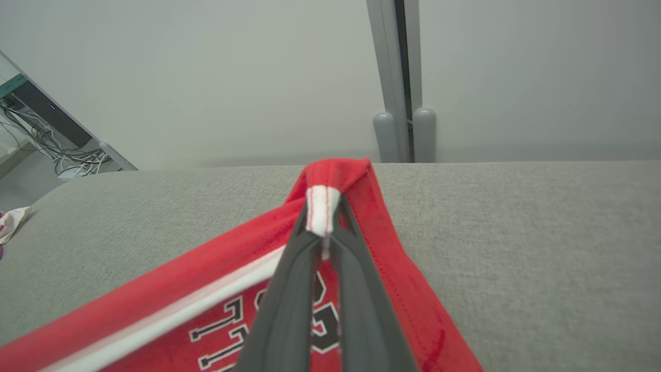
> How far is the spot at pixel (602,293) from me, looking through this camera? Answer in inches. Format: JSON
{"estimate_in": 4.9}
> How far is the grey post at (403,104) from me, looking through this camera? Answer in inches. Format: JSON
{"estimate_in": 17.6}
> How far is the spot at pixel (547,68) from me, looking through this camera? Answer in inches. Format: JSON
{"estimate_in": 13.1}
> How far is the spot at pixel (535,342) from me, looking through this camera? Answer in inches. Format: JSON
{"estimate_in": 4.7}
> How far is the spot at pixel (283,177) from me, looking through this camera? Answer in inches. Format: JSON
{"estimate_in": 10.9}
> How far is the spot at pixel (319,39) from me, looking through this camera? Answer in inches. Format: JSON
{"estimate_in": 15.5}
